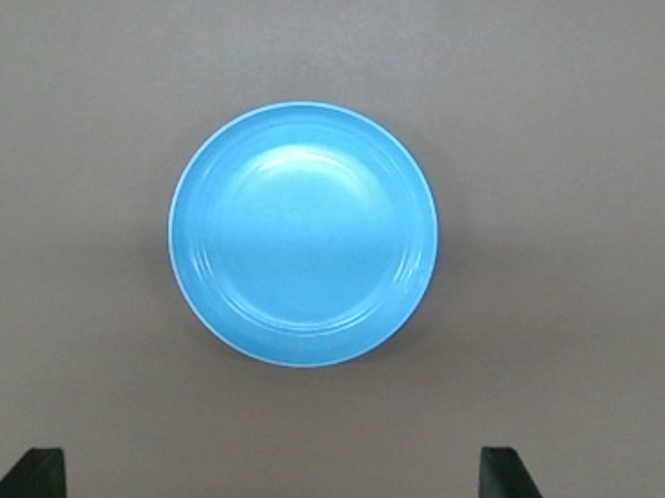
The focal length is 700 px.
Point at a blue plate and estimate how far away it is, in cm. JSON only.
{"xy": [303, 221], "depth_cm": 53.2}
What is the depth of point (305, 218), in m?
0.532
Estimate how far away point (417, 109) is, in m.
0.529
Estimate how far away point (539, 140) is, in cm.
53.0
